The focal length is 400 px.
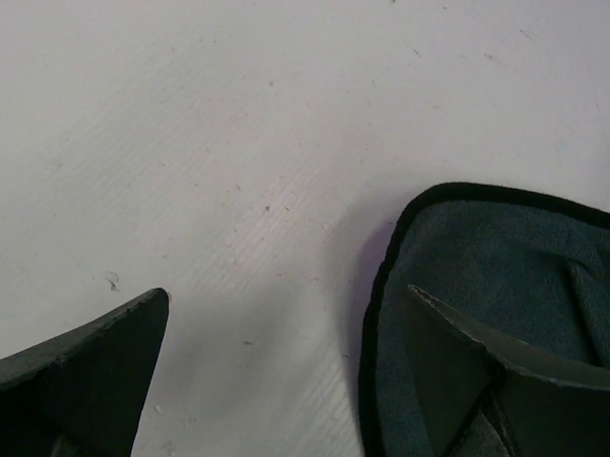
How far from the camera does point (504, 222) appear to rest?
24.2cm

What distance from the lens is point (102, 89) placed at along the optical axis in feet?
0.699

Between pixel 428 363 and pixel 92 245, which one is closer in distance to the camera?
pixel 428 363

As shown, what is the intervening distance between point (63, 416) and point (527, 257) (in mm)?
253

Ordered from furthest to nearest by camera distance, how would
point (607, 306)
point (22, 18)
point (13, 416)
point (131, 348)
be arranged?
point (607, 306) → point (22, 18) → point (131, 348) → point (13, 416)

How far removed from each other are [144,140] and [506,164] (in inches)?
9.03

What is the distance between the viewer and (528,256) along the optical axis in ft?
0.809

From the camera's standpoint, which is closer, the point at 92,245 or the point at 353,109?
the point at 92,245

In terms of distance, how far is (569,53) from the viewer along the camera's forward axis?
30.1cm

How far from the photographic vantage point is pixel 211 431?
0.191m

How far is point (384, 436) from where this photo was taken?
20.7 cm

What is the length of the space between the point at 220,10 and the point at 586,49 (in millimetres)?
282

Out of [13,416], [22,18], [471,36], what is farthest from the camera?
[471,36]

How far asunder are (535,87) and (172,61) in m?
0.254

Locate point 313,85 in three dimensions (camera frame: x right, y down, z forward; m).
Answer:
(0.005, -0.089, 0.244)

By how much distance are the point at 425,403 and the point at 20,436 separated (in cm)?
10.3

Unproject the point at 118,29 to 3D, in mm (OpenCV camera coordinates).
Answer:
(-107, -114, 222)

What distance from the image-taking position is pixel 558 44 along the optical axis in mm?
301

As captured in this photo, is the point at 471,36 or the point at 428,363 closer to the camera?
the point at 428,363

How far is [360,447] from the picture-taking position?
205 millimetres

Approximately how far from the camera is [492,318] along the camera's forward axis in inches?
9.24

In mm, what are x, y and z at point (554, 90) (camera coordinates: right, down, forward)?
(187, -103, 290)

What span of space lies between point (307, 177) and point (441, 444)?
15.6cm
